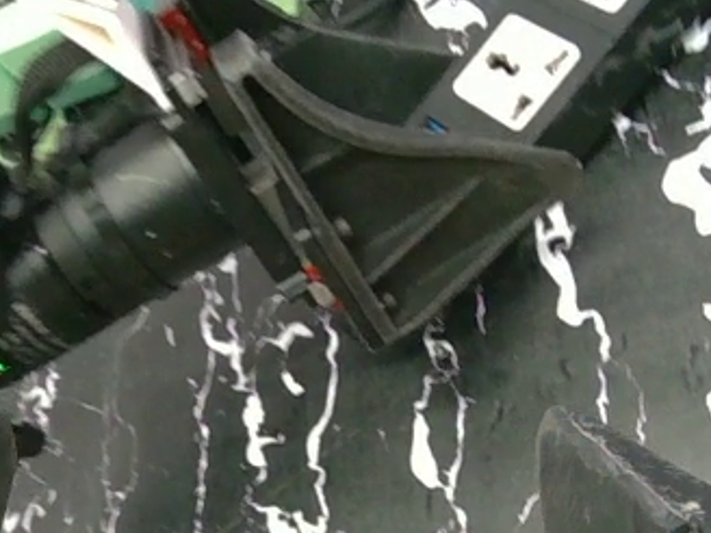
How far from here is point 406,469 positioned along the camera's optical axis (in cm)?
32.5

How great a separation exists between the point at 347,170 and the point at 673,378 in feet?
0.404

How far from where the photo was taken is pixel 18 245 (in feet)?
0.956

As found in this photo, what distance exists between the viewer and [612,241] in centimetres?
32.6

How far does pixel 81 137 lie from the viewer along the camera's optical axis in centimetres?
30.5

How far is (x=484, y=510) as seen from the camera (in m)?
0.306

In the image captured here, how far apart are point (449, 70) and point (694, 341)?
0.128m

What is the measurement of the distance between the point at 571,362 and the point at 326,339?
9.7 cm

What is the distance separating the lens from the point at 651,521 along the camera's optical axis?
0.330 feet

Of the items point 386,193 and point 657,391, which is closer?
point 386,193

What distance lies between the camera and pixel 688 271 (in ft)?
1.015

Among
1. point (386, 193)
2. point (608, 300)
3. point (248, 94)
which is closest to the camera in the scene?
point (248, 94)

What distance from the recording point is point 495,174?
0.284m

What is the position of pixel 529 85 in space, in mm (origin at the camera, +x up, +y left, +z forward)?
(61, -59, 325)

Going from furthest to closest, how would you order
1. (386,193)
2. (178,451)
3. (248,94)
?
(178,451)
(386,193)
(248,94)

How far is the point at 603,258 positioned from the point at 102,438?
218 mm

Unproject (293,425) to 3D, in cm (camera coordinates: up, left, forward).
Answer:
(-6.1, 2.4, 35.4)

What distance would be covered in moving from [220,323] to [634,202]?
171 millimetres

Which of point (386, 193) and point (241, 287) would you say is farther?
point (241, 287)

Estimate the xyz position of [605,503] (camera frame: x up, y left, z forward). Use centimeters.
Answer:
(-3.0, -3.1, 11.6)

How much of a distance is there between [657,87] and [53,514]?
29.4 cm

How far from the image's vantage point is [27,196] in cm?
29.4

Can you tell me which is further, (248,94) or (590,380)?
(590,380)
